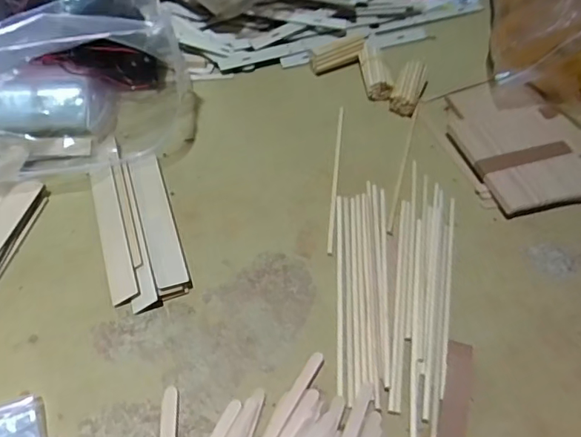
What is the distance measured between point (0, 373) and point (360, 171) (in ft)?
1.17

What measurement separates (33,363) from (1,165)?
0.671 feet

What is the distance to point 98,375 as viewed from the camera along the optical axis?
38.3 centimetres

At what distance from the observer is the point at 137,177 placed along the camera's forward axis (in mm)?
487

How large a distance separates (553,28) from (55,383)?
56.5 centimetres

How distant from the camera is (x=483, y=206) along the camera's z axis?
49.4 centimetres

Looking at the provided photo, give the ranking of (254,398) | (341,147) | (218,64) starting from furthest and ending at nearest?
(218,64)
(341,147)
(254,398)

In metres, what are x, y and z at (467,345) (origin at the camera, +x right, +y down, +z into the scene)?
(0.138, 0.099, 0.398)

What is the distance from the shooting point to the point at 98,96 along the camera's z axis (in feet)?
1.77

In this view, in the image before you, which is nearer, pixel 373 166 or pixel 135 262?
pixel 135 262

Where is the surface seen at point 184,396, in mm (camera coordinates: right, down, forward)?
(-78, 130, 375)

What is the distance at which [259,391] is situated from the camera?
376 mm

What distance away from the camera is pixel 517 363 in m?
0.40

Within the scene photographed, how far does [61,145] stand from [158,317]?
222 mm

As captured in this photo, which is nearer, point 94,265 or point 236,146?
point 94,265

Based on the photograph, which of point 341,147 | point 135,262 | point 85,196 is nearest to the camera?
point 135,262

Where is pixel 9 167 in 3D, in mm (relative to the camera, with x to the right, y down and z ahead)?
(-266, -48, 486)

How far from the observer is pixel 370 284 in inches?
17.14

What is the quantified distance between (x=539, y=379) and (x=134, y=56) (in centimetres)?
49.4

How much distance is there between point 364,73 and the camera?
0.60m

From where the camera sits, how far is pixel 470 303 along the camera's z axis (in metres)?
0.42

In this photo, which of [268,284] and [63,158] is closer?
[268,284]

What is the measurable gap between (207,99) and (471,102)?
0.30 meters
